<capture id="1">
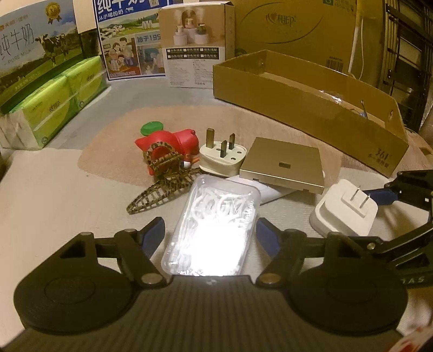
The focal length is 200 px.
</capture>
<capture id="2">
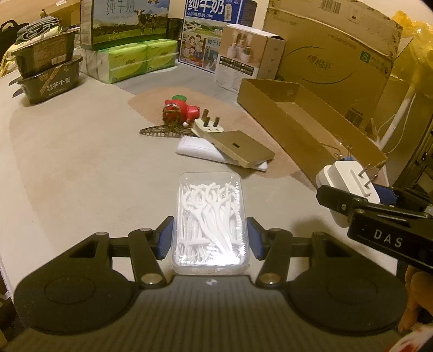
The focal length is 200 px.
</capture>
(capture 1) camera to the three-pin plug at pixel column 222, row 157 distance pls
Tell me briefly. Roughly 21.1 centimeters from the viewpoint.
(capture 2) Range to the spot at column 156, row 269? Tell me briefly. 6.5 centimeters, roughly.
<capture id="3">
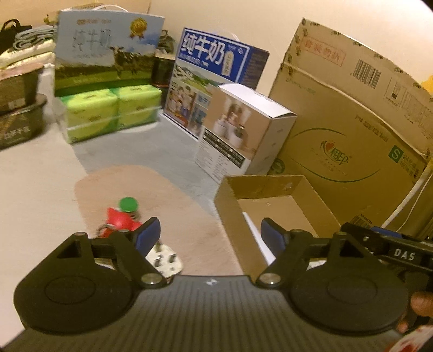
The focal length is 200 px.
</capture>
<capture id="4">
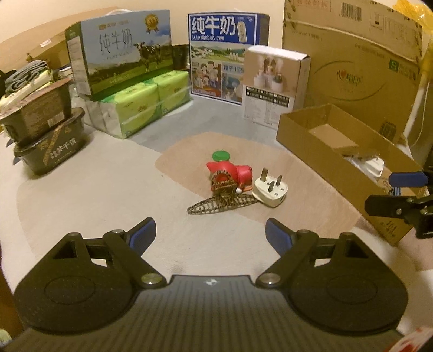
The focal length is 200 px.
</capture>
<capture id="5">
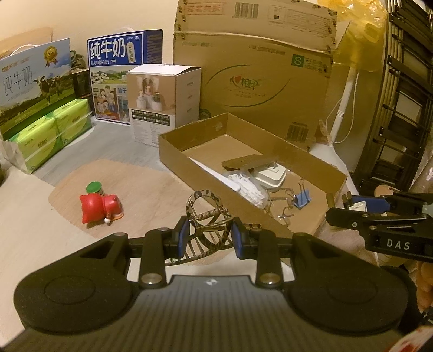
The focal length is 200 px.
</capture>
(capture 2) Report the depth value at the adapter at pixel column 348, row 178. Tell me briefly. The adapter at pixel column 348, row 178 sits about 15.2 centimeters away.
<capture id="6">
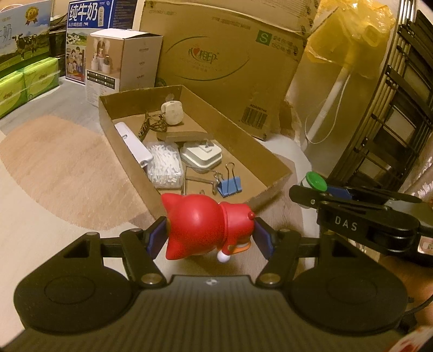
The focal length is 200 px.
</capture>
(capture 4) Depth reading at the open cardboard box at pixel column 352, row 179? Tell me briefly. Maybe 27.5 centimeters.
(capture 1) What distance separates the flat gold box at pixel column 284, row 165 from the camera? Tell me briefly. Looks like 20.3 centimeters.
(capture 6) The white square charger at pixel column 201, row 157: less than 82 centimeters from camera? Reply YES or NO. YES
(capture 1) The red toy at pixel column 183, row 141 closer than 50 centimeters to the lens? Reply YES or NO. YES
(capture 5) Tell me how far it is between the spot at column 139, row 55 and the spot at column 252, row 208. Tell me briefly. It comes to 44.9 centimeters.
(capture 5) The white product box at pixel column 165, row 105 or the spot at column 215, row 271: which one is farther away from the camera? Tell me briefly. The white product box at pixel column 165, row 105, by depth.
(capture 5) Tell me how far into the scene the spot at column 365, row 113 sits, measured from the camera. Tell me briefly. Somewhere near 90.1 centimeters.
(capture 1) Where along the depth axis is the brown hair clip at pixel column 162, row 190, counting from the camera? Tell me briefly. About 21.2 centimeters from the camera.
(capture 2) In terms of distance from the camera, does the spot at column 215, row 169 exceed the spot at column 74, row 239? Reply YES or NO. YES
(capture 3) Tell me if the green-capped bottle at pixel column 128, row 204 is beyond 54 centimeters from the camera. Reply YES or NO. NO
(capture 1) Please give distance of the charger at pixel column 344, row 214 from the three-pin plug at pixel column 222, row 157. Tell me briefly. I get 13.5 centimeters.
